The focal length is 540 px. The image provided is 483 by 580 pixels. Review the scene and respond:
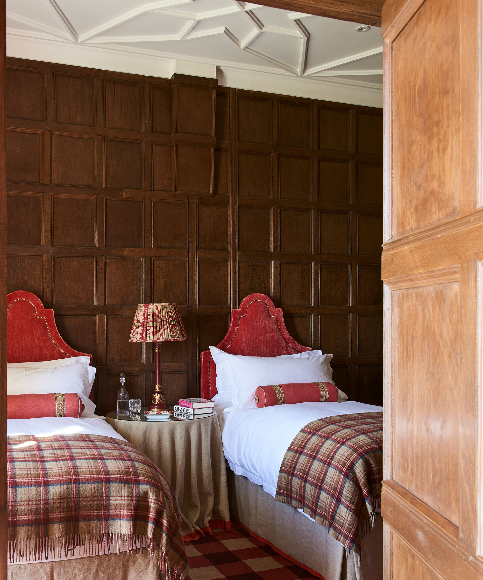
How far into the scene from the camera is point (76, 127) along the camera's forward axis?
3.90 m

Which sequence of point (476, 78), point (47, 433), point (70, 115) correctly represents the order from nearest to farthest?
point (476, 78)
point (47, 433)
point (70, 115)

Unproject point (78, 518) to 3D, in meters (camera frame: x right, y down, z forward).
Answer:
(-0.62, 0.87, 2.09)

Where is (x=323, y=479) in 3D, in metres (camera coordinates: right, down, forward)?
(0.40, 0.92, 2.65)

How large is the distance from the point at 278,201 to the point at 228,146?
59cm

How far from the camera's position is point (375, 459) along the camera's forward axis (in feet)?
8.61

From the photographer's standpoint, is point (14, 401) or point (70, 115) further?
point (70, 115)

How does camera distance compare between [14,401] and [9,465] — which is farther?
[14,401]

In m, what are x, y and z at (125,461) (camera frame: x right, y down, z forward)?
(-0.50, 0.74, 2.35)

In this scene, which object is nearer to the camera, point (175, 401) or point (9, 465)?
point (9, 465)

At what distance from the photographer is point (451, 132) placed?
1182 mm

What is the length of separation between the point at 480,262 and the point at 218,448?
280 centimetres

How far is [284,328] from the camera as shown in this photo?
4316mm

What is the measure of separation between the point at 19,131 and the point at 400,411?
3361 mm

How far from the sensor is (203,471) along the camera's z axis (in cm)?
347

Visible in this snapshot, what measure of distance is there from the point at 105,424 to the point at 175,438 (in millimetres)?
484

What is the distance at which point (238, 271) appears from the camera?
4301mm

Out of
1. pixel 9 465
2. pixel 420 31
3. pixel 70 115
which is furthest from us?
pixel 70 115

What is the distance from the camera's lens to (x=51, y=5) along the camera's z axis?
3396 millimetres

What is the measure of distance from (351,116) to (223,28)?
148 cm

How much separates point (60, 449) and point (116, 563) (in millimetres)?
534

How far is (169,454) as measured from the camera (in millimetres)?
3381

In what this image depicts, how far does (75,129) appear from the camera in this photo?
390 cm
